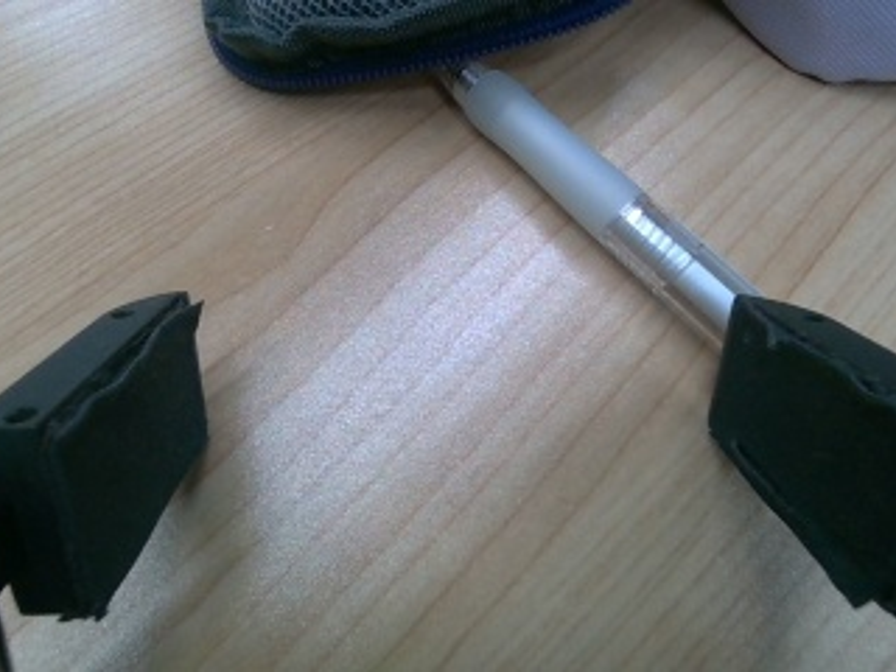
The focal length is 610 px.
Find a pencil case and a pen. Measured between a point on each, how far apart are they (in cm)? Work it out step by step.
Pencil case: pixel (295, 46), depth ≈ 11.5 cm
Pen: pixel (656, 247), depth ≈ 10.5 cm
Difference in the image plane ≈ 7.6 cm
Depth difference = 11.5 − 10.5 = 1.0 cm
Distance = √(difference in the image plane² + depth difference²) = √(7.6² + 1.0²) = 7.7 cm
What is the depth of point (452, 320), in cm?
10.8
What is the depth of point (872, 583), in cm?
6.2
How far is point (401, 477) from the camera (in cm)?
9.7
